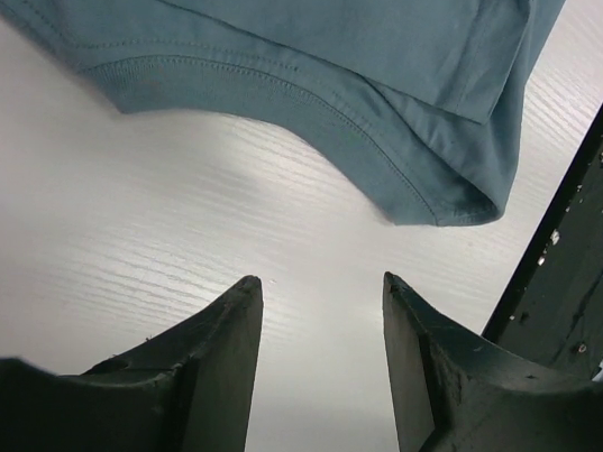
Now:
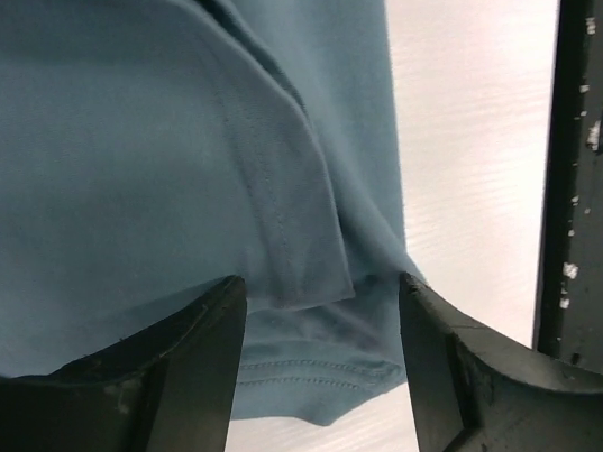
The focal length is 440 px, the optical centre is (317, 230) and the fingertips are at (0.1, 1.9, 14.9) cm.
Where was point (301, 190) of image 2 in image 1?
[503, 34]
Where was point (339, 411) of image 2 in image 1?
[408, 218]
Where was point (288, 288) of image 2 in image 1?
[458, 92]
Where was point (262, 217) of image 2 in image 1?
[472, 37]
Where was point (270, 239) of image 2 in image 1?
[466, 54]
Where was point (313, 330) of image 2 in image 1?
[442, 135]
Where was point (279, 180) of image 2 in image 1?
[496, 21]
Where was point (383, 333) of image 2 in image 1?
[476, 164]
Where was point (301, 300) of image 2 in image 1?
[459, 104]
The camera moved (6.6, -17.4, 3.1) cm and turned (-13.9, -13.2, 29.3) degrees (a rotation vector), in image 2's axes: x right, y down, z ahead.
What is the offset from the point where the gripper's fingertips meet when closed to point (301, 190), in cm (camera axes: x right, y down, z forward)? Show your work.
Same point in image 1: (503, 34)
Lens distortion: small
Corrected for the turn = (503, 34) rotated by (13.9, 13.2, -29.3) degrees = (486, -268)
Disparity in y = -268 - 190 = -458 px
Pixels from centre = -268 - 230 = -498 px
Depth = (focal length * move down - pixels from centre * move ahead) / disparity = (440 * (-17.4) - (-498) * 3.1) / (-458) = (-7656 - (-1543.8)) / (-458) = -6112.2 / (-458) = 13.3 cm
Right of the camera = (x - centre x) * depth / focal length = (301 - 317) * 13.3 / 440 = -0.5 cm
Down from the camera = (y - centre y) * depth / focal length = (190 - 230) * 13.3 / 440 = -1.2 cm
From the fingertips = (right, down, depth) - fingertips = (-0.5, -1.2, 13.3) - (0.1, 1.9, 14.9) = (-0.6, -3.1, -1.6) cm
If I closed now, would that point be between the fingertips? no
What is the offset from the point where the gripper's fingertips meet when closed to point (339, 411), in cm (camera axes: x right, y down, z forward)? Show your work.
Same point in image 1: (408, 218)
Lens distortion: small
Corrected for the turn = (408, 218) rotated by (13.9, 13.2, -29.3) degrees = (475, 30)
Disparity in y = 30 - 411 = -381 px
Pixels from centre = 30 - 230 = -200 px
Depth = (focal length * move down - pixels from centre * move ahead) / disparity = (440 * (-17.4) - (-200) * 3.1) / (-381) = (-7656 - (-620)) / (-381) = -7036 / (-381) = 18.5 cm
Right of the camera = (x - centre x) * depth / focal length = (339 - 317) * 18.5 / 440 = 0.9 cm
Down from the camera = (y - centre y) * depth / focal length = (411 - 230) * 18.5 / 440 = 7.6 cm
From the fingertips = (right, down, depth) - fingertips = (0.9, 7.6, 18.5) - (0.1, 1.9, 14.9) = (0.8, 5.7, 3.6) cm
If I closed now, would that point be between the fingertips? no
